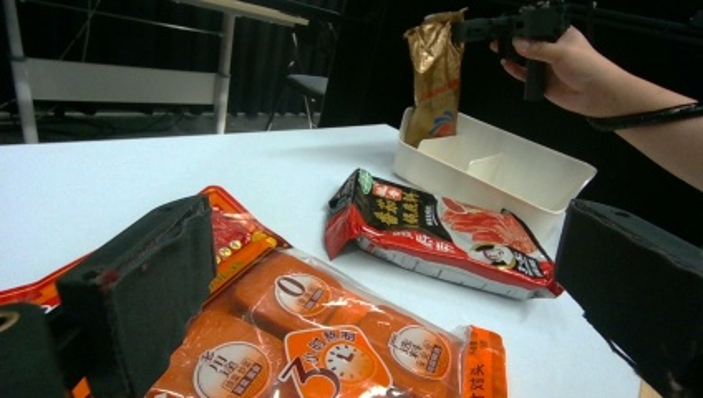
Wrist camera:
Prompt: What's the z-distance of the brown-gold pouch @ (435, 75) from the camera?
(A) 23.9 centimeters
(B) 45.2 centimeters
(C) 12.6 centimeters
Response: (B) 45.2 centimeters

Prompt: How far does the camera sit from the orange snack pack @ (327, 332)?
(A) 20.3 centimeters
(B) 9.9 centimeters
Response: (A) 20.3 centimeters

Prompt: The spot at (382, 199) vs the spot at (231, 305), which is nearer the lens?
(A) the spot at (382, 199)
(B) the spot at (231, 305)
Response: (B) the spot at (231, 305)

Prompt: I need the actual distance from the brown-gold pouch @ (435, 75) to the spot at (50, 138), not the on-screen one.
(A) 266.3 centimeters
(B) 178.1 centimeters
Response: (B) 178.1 centimeters

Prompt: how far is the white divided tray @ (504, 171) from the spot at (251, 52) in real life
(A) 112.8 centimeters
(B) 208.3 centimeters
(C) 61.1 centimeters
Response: (B) 208.3 centimeters

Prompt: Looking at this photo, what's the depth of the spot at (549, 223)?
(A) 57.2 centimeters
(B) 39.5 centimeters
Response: (B) 39.5 centimeters

